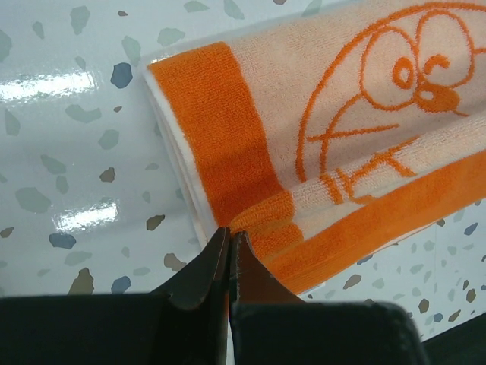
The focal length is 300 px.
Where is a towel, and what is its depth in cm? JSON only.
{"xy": [326, 114], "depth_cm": 20.4}
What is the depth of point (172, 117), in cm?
17.6
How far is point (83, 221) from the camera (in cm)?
19.5
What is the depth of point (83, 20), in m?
0.17
